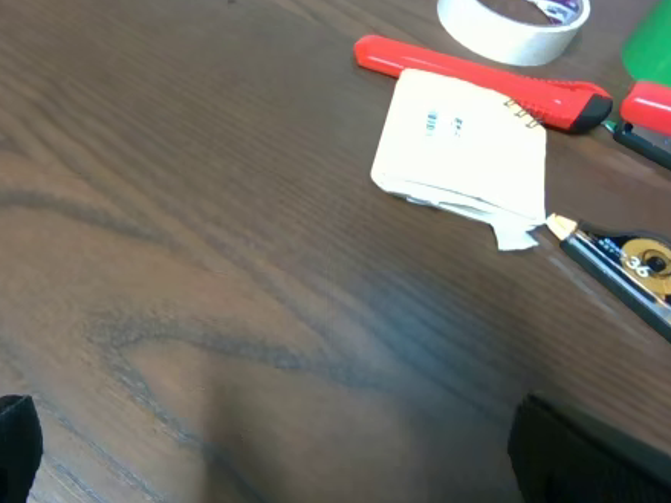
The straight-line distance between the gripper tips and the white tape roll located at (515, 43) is 11.6in.
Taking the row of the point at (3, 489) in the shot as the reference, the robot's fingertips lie above it.
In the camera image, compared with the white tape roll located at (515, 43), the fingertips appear lower.
